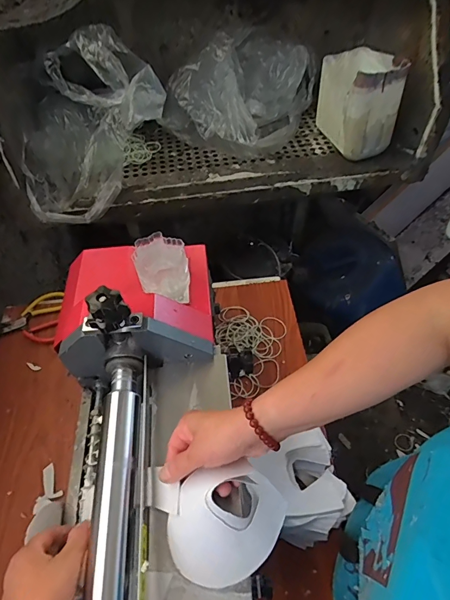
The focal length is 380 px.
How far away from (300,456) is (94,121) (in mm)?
818

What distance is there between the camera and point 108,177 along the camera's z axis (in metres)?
0.878

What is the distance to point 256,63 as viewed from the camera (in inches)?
37.99

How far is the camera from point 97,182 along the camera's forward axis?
0.885 metres

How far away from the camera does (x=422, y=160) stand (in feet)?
2.993

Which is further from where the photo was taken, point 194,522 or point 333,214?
point 333,214

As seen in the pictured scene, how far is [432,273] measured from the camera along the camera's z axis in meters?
1.634

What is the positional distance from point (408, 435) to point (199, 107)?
4.090ft

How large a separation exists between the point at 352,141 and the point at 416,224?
3.005 ft

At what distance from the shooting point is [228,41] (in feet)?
2.878

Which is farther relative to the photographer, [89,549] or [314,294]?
[314,294]

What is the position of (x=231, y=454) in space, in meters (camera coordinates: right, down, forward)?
(0.007, 0.148, 0.369)

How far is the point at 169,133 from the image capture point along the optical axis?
3.398 feet

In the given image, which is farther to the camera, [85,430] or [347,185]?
[347,185]

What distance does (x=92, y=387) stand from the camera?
54.3cm

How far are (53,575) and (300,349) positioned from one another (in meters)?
0.511

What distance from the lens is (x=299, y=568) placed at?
539 mm

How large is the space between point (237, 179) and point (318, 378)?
655mm

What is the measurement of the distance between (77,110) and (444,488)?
0.965 meters

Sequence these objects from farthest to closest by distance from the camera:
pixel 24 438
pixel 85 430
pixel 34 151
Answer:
pixel 34 151 > pixel 24 438 > pixel 85 430

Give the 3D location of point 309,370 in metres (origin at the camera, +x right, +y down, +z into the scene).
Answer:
(0.082, 0.069, 0.373)

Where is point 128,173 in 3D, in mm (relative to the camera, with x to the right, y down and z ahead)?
(-242, -318, 961)

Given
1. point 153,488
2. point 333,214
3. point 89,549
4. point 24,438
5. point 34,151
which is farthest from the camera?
point 333,214
